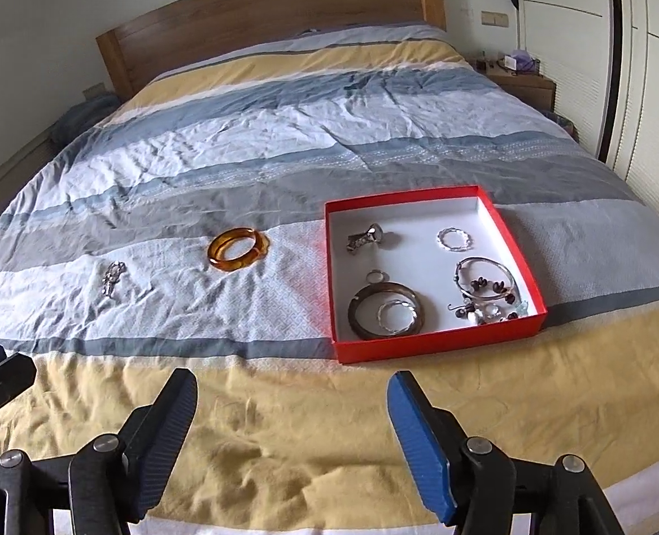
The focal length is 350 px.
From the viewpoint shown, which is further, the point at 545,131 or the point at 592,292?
the point at 545,131

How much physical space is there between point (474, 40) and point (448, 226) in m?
1.780

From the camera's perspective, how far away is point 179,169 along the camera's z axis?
2.279 ft

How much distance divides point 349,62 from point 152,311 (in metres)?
1.222

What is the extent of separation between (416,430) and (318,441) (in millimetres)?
192

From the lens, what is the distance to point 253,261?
43.3cm

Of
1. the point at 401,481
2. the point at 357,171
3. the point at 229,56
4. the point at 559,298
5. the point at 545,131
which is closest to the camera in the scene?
the point at 401,481

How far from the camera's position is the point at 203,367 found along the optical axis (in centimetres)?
32.5

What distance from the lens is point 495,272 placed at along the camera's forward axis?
36.1 cm

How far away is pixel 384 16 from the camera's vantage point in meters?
1.409

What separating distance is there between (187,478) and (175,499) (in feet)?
0.073

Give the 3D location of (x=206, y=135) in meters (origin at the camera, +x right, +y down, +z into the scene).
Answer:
(-0.315, -0.353, 0.829)

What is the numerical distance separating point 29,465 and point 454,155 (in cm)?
65.2

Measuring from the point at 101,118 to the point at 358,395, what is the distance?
6.668 ft

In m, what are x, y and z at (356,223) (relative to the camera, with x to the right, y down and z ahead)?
(0.035, -0.057, 0.444)

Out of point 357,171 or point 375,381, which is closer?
point 375,381

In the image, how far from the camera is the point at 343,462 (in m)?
0.245

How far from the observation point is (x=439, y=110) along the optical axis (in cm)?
76.0

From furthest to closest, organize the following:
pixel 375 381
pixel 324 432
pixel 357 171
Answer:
pixel 357 171
pixel 375 381
pixel 324 432

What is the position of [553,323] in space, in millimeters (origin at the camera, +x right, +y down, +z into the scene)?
(232, 53, 302)

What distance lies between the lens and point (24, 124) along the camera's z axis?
4.143ft

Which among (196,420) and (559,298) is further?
(559,298)

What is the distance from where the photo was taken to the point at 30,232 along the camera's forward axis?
2.069ft
